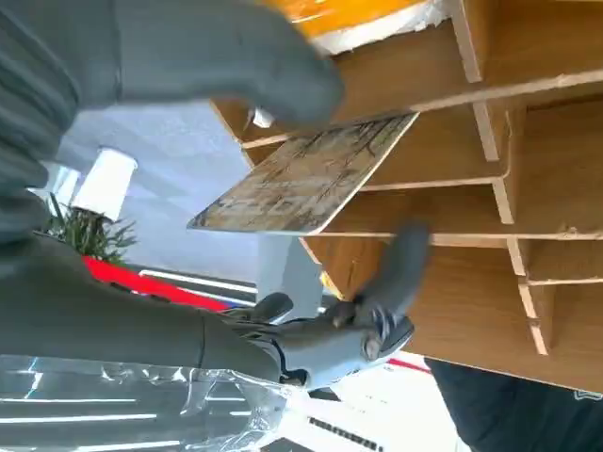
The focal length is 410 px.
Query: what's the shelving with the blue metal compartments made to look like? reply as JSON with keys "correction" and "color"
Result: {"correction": "the compartments aren't blue metal, they look like brown wood", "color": "brown"}
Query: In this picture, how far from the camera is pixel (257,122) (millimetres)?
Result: 161
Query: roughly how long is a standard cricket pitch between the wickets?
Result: About 20 metres (22 yards)
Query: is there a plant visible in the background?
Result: Yes, there's a green leafy plant on the left side.
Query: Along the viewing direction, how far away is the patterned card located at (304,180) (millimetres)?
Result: 116
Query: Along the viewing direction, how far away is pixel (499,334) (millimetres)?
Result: 189
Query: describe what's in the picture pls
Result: A dark grey robotic gripper is open around a thin, brown-patterned flat panel beside wooden shelving, with a plant, a white lampshade-like object and a red strip in the background.
